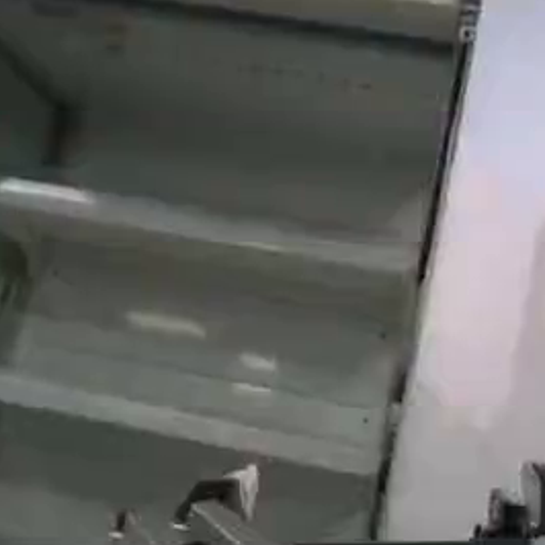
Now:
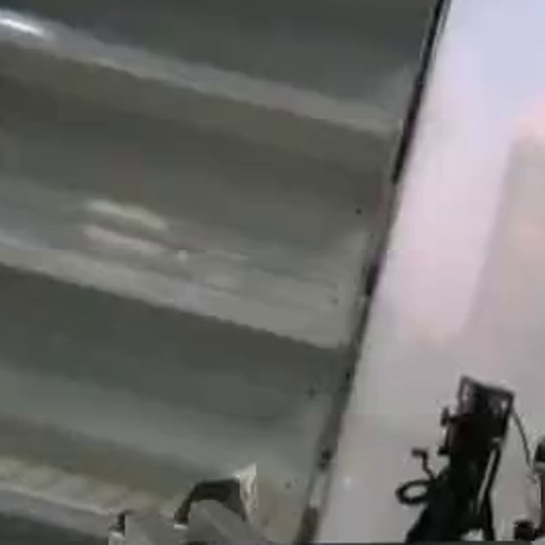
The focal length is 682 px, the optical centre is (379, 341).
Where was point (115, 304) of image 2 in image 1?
[161, 436]
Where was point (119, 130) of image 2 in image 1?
[162, 275]
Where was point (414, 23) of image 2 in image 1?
[425, 161]
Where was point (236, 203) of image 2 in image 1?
[270, 335]
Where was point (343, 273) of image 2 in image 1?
[372, 394]
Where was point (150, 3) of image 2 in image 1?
[187, 161]
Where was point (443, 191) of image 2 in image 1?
[463, 308]
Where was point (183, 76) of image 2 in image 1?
[217, 235]
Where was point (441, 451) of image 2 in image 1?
out of view
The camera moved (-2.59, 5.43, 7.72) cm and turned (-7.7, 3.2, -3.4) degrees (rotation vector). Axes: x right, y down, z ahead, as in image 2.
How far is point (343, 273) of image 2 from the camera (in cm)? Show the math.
Same point in image 1: (372, 394)
Lens distortion: small
Without the rotation = (372, 394) rotated by (7.7, -3.2, 3.4) degrees = (333, 301)
Disparity in y = 301 - 273 = 28 px
Pixels from centre = 301 - 341 = -40 px
Depth = (focal length · move down - pixels from centre · move ahead) / disparity = (682 · 5.43 - (-40) · 7.72) / 28 = (3703.26 - (-308.8)) / 28 = 4012.06 / 28 = 143.3 cm
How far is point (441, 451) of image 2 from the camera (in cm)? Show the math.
Same point in image 1: out of view, so can't triangulate
Depth by eye ≈ 121.1 cm
